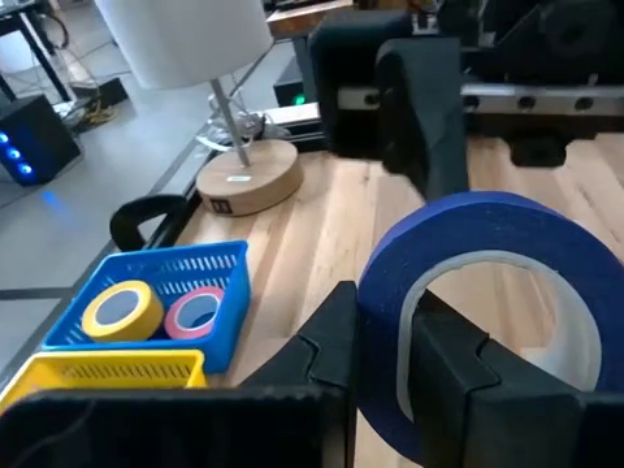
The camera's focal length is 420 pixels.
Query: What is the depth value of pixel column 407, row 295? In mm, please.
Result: It's roughly 86 millimeters from the lens.
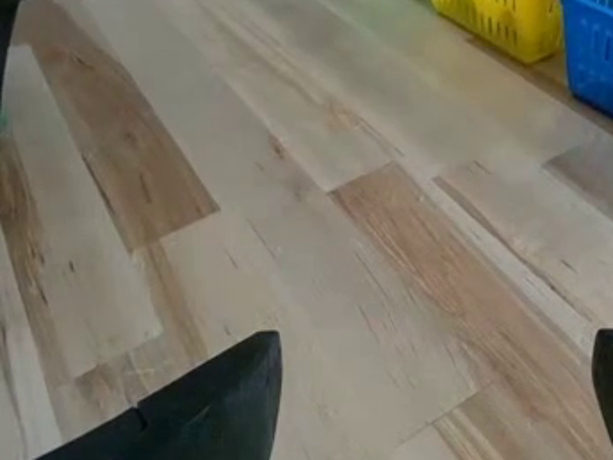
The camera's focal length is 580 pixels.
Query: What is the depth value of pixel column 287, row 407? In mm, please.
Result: It's roughly 196 millimeters from the lens.
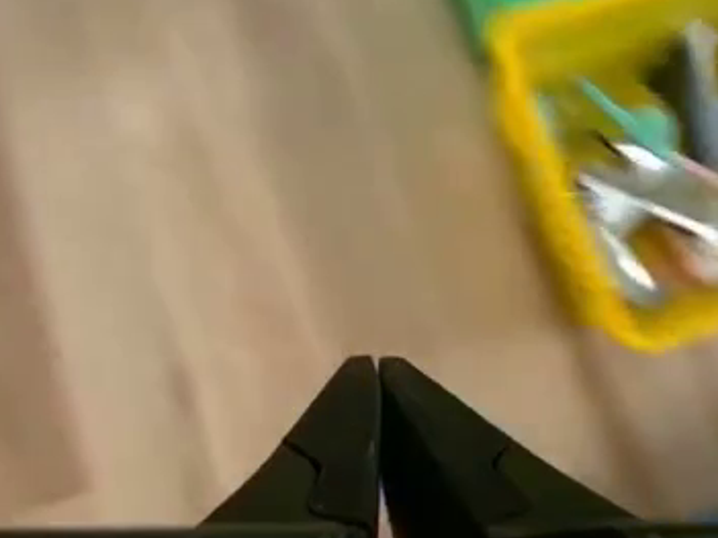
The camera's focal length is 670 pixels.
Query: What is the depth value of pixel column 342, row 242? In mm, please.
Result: It's roughly 254 millimeters from the lens.
